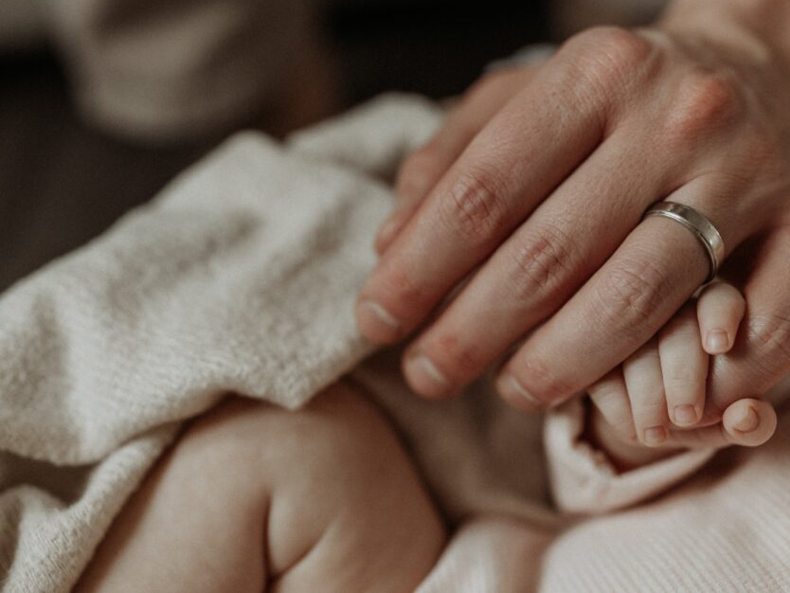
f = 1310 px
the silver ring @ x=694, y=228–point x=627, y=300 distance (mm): 25
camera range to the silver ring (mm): 316
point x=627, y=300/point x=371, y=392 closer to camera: point x=627, y=300
